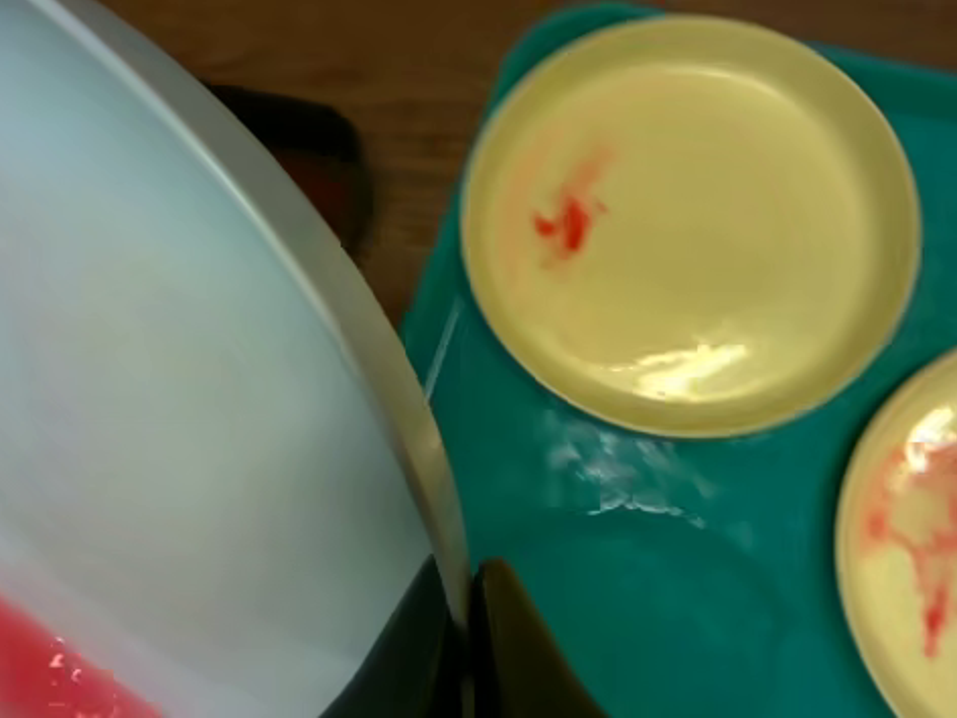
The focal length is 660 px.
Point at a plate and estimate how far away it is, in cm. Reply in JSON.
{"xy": [694, 220], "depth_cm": 29.4}
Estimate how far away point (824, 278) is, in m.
0.28
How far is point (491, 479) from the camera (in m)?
0.28
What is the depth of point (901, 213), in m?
0.27
